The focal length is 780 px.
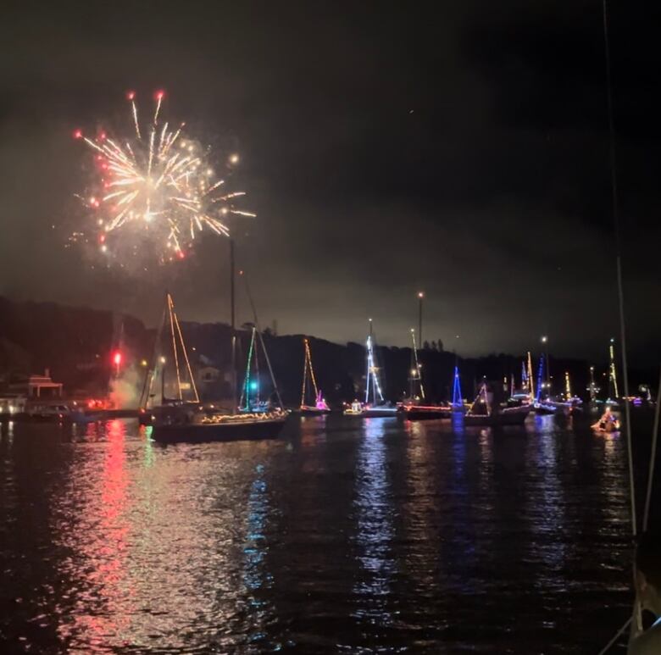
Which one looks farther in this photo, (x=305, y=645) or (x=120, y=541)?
(x=120, y=541)

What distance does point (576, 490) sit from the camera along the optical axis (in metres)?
21.9

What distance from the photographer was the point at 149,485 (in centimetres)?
2331

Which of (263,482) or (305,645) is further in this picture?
(263,482)

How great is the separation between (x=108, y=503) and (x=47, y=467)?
12047 millimetres

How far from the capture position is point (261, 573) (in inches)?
455

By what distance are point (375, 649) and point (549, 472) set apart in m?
20.4

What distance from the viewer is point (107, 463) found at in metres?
31.4

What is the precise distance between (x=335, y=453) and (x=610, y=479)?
14.4 meters

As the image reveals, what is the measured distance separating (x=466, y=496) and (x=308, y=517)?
528 centimetres

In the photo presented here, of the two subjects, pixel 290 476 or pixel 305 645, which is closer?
pixel 305 645

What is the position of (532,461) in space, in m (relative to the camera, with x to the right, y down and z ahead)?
(8.26, 5.47, 31.94)

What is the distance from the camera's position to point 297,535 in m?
14.7

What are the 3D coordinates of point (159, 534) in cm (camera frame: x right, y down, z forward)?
(-324, 393, 1485)

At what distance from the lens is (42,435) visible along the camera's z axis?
54.4 meters

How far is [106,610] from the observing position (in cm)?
962

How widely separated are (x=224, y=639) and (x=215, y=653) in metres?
0.50

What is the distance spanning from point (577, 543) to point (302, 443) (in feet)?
104

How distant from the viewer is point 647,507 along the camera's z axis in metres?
6.41

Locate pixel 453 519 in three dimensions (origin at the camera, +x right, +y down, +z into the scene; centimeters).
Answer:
(260, 406, 1648)

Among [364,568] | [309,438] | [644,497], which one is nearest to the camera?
[364,568]

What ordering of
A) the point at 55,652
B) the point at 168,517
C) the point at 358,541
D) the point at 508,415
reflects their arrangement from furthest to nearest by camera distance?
the point at 508,415, the point at 168,517, the point at 358,541, the point at 55,652

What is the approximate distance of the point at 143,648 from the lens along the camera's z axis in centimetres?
812
